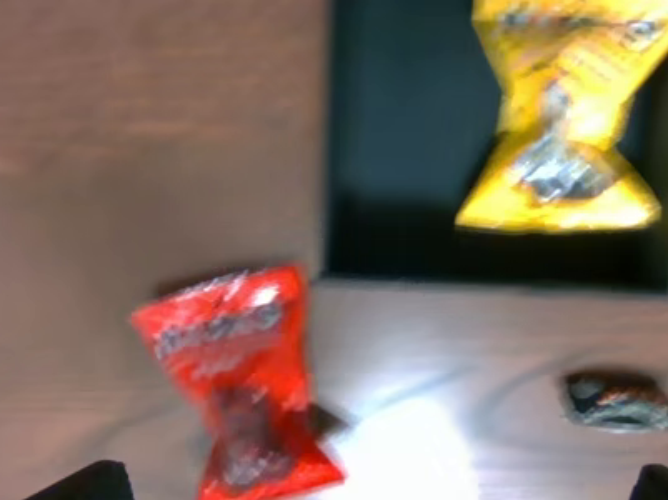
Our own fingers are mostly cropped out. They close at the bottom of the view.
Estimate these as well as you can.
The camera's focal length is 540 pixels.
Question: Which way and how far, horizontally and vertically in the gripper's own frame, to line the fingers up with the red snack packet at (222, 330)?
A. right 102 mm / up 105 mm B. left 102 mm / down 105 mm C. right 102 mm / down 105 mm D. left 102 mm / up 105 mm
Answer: B

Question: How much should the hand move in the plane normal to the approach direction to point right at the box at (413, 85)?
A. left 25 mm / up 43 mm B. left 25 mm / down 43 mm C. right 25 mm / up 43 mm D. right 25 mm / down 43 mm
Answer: C

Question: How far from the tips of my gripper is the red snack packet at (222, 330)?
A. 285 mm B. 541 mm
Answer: A

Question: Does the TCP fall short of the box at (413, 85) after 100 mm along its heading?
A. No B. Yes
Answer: B

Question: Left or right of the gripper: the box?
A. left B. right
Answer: B

